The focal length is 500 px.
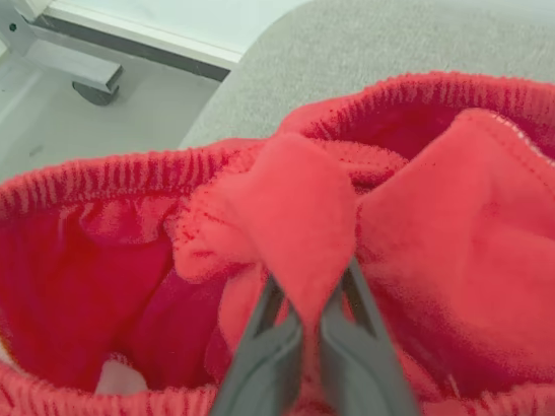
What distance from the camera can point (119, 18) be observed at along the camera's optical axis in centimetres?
73.3

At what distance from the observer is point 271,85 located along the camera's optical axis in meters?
0.324

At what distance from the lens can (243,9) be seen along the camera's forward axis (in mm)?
610

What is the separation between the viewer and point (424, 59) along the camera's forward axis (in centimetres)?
31.3

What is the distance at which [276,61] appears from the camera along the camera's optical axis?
0.337 metres

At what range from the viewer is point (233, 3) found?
2.002 feet

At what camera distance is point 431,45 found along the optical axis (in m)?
0.321

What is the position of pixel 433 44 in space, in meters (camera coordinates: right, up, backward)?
(0.102, 0.106, -0.321)

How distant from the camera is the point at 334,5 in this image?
14.42 inches

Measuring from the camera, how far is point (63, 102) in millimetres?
767

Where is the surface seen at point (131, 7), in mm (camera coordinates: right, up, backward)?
(-197, 271, -700)
